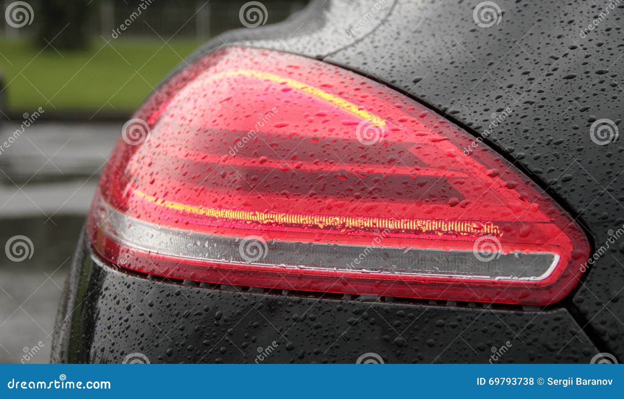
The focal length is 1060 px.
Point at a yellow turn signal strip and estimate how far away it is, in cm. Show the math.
Position in the image: (334, 219)
Edge pixels: (134, 194), (501, 234)
Apparent span = √((501 − 134)² + (234 − 194)²) = 369 px
Real span ≈ 31.8 cm
Depth = focal length × real span ÷ apparent span = 1060 × 31.8 ÷ 369 = 91.3 cm
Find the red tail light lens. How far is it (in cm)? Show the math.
Position in the image: (324, 190)
Edge pixels: (115, 153), (586, 243)
Apparent span = √((586 − 115)² + (243 − 153)²) = 480 px
Real span ≈ 42.1 cm
Depth = focal length × real span ÷ apparent span = 1060 × 42.1 ÷ 480 = 93.0 cm
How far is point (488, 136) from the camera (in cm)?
90.8
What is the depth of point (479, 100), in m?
0.92
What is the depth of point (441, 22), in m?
0.99
